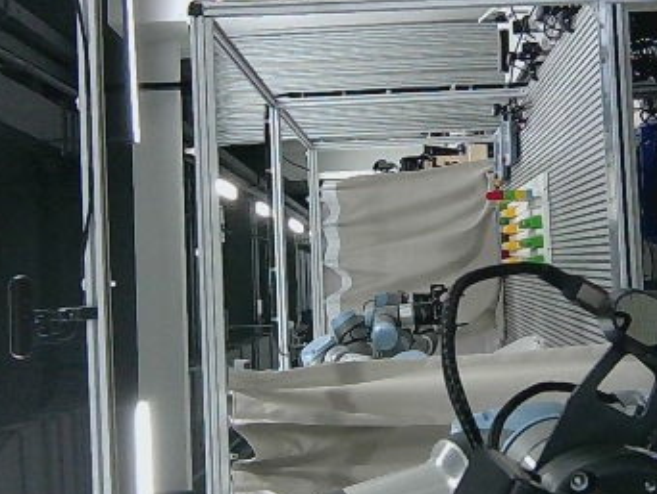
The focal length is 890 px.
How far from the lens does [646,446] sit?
1.175ft

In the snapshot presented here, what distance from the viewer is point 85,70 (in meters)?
1.456

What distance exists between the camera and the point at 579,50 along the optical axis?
229.8cm

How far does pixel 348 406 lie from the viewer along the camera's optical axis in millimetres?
1883

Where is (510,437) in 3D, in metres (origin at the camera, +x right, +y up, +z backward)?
(0.093, -0.097, -0.449)

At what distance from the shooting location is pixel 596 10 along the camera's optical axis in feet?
6.680

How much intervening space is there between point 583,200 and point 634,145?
36.5cm

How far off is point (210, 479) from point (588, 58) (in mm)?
1360

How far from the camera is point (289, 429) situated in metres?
1.911

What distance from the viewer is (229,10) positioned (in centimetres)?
213.3

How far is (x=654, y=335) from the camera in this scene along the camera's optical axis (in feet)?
1.185

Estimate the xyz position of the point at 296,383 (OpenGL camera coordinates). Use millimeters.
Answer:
(-66, -293, -1934)

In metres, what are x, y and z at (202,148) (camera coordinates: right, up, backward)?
(-0.292, 0.230, -2.114)

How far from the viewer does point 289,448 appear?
1.915 metres
